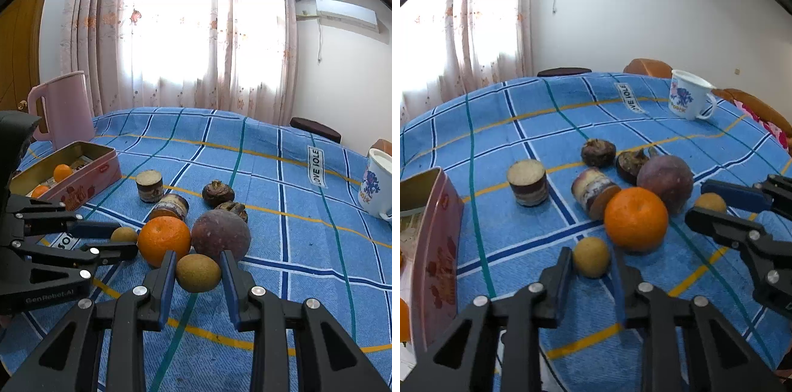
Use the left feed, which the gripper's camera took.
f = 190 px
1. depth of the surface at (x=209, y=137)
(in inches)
roughly 14.6 inches
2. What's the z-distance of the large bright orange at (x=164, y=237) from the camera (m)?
roughly 0.142 metres
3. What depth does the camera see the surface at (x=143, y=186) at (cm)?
roughly 21.4 centimetres
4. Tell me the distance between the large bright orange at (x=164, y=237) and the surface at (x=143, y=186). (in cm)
roughly 9.2 centimetres
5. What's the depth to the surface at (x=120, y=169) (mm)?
roughly 299 millimetres
